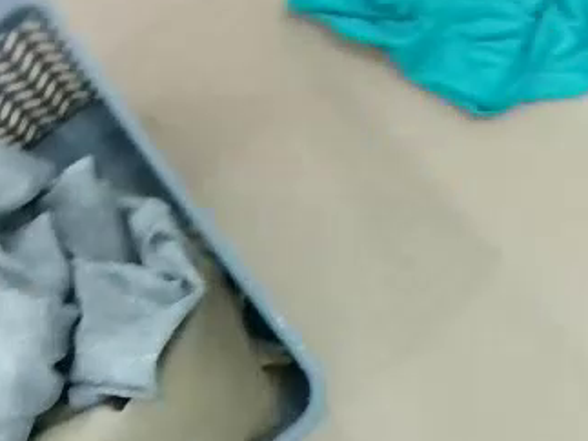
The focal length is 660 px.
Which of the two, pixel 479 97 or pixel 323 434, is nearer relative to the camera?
pixel 323 434

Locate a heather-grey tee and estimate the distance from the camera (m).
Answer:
(28, 303), 0.282 m

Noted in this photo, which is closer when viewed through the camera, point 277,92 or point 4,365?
point 4,365

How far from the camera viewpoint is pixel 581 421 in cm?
38.5

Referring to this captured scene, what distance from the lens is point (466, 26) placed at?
43.3cm

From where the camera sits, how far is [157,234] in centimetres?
33.2

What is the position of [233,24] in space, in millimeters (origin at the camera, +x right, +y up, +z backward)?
(-46, 149, -488)

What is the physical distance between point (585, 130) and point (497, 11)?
0.103 m

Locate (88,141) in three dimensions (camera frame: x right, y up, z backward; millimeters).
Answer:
(-152, 60, -471)

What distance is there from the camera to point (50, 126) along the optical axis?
470mm

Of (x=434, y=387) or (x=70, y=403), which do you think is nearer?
(x=70, y=403)

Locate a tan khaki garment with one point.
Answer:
(148, 438)

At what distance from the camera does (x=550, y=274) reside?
0.413 metres

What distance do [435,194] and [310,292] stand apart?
10.6 cm

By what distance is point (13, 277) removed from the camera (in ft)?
0.972

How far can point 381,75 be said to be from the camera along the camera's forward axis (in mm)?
463

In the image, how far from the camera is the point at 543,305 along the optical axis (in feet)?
1.339

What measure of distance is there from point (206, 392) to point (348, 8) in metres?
0.276

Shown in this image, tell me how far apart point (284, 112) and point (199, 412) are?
0.744ft
